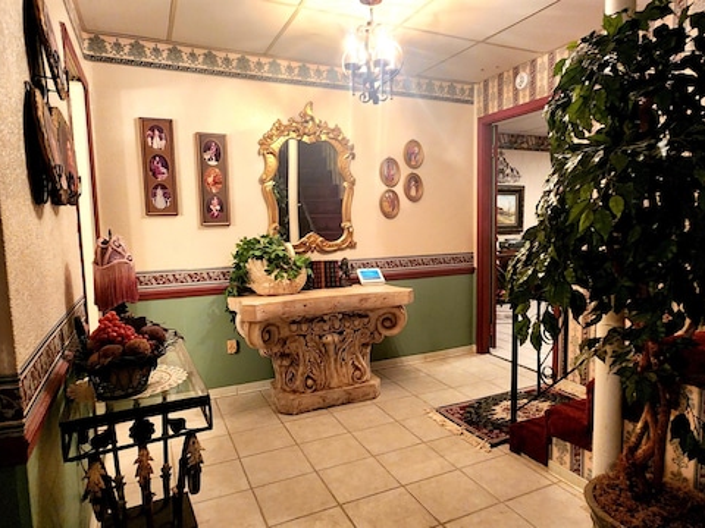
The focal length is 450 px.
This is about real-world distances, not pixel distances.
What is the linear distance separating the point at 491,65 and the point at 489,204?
1.33 metres

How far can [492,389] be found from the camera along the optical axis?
3.66 m

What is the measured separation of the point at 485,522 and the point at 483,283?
2.87 meters

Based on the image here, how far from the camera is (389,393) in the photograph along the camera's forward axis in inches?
144

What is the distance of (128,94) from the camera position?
11.0 ft

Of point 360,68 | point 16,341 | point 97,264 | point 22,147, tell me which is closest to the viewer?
point 16,341

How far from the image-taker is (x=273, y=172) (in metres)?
3.74

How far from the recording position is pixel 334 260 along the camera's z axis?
156 inches

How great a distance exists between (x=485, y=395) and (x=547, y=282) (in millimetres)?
2499

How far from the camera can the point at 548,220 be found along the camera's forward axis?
1.36 m

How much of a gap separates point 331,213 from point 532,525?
2805 mm

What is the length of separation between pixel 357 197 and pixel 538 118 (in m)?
2.62

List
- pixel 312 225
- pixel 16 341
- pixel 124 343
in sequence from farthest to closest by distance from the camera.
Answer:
pixel 312 225
pixel 124 343
pixel 16 341

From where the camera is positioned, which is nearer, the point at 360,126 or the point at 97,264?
the point at 97,264

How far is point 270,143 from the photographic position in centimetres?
374

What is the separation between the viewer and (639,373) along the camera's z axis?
131 centimetres

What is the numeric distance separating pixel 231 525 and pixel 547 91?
372 centimetres

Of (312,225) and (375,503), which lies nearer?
(375,503)

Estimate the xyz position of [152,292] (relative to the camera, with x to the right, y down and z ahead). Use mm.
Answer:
(-1511, 217, 3471)

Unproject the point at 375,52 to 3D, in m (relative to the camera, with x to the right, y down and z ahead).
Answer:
(0.14, -1.24, 2.61)

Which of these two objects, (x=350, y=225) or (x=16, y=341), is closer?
(x=16, y=341)

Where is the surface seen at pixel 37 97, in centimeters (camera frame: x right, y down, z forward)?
(-96, -51, 141)

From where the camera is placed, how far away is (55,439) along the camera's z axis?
4.85ft
